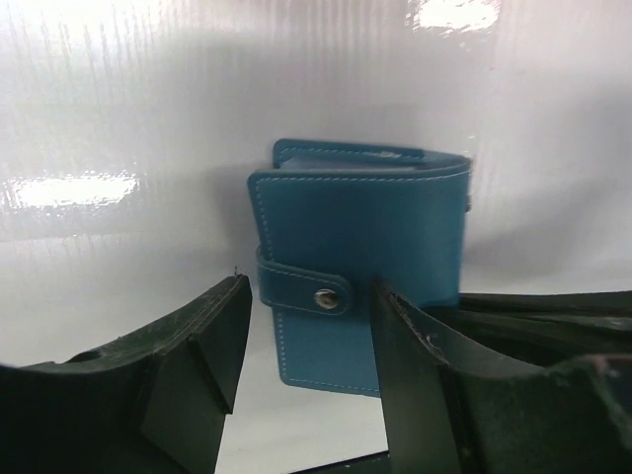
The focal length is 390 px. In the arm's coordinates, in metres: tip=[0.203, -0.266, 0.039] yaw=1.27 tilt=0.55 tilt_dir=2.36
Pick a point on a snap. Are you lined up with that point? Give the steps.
Snap: pixel (324, 297)
Spot straight below the gripper: (308, 282)
Error right in the image ≈ 0.006 m
Error up in the image ≈ -0.006 m
Image right, in the arm's axes = (cos(yaw), sin(yaw)) = (cos(1.27), sin(1.27)) = (0.296, 0.955)
Image up, in the arm's axes = (-sin(yaw), cos(yaw)) = (-0.955, 0.296)
Move = error right · image right + error up · image up = 0.006 · (0.296, 0.955) + (-0.006) · (-0.955, 0.296) = (0.008, 0.004) m
New position = tip + move = (0.203, -0.266) + (0.008, 0.004) = (0.211, -0.262) m
Distance to move = √(0.008² + 0.004²) = 0.009 m
Lined up (within 0.02 m)? 0.009 < 0.02, so yes
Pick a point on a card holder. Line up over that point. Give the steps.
Card holder: pixel (360, 237)
Spot straight below the gripper: (308, 282)
Error right in the image ≈ 0.018 m
Error up in the image ≈ 0.019 m
Image right, in the arm's axes = (cos(yaw), sin(yaw)) = (cos(1.27), sin(1.27)) = (0.296, 0.955)
Image up, in the arm's axes = (-sin(yaw), cos(yaw)) = (-0.955, 0.296)
Move = error right · image right + error up · image up = 0.018 · (0.296, 0.955) + 0.019 · (-0.955, 0.296) = (-0.013, 0.023) m
New position = tip + move = (0.203, -0.266) + (-0.013, 0.023) = (0.190, -0.243) m
Distance to move = √((-0.013)² + 0.023²) = 0.026 m
Lined up before moving (within 0.02 m)? 0.026 ≥ 0.02, so no
